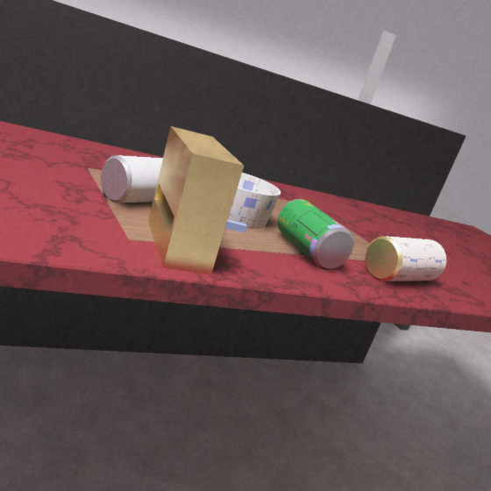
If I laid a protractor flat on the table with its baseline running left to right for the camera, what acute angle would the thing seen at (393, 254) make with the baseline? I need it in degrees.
About 33°
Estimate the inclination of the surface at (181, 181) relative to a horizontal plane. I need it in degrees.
About 89°
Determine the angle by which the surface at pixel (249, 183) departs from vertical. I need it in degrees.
About 5°
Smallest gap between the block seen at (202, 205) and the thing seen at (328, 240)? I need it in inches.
About 5.9 in
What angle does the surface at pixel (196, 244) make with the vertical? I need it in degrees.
About 0°
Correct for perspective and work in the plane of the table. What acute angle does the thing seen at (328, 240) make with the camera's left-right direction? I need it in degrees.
About 66°
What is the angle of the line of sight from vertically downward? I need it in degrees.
About 71°
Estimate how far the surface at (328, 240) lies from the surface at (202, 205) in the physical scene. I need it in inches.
About 8.5 in
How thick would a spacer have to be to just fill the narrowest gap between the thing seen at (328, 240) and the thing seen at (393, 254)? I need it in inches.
About 1.6 in
